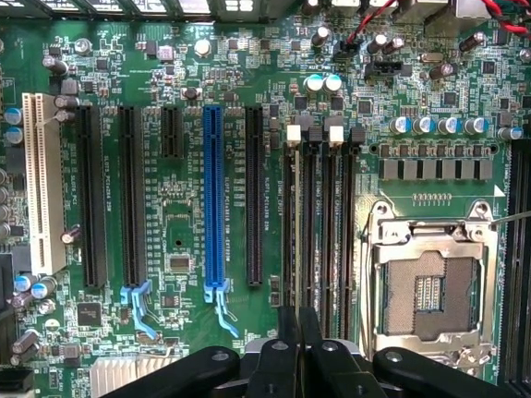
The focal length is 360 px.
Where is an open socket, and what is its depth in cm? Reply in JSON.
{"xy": [432, 291], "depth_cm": 20.0}
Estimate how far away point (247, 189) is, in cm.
18.9
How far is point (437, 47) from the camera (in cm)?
19.2
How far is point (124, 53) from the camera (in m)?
0.182
